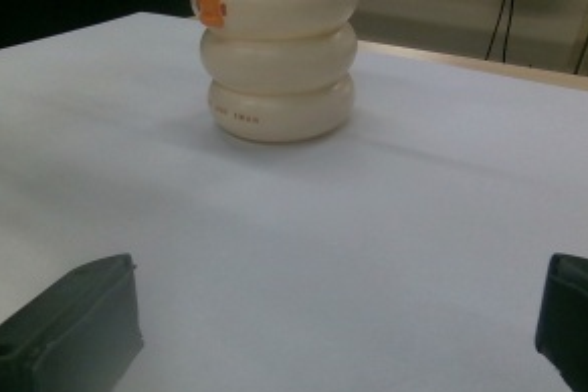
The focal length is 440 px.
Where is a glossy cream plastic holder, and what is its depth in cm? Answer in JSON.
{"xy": [277, 47], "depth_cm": 25.0}
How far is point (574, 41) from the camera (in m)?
1.252
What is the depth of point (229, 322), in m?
0.175
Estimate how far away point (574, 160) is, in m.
0.259
